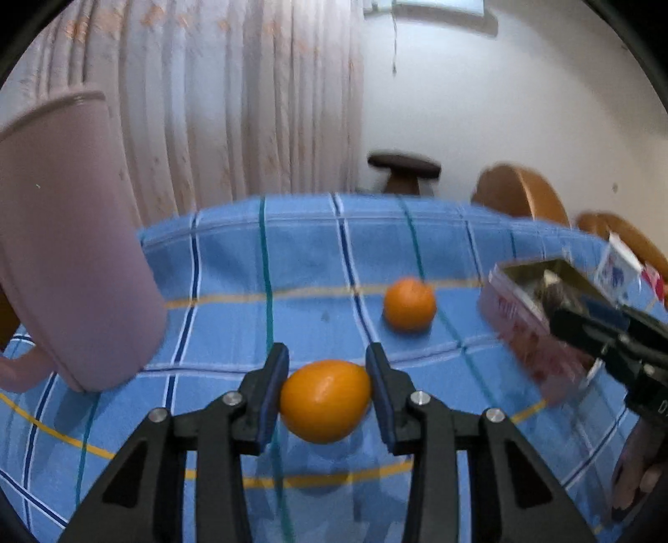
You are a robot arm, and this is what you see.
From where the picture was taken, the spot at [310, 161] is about 1.57 m away.
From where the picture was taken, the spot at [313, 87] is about 1.28 m away.
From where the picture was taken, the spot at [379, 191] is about 2.47 m away.
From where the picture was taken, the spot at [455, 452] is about 0.05 m away.
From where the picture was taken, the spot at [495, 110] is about 1.52 m away.
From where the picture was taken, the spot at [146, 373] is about 0.16 m away.
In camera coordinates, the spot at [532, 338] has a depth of 0.16 m.
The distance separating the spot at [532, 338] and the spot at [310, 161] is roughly 1.68 m.
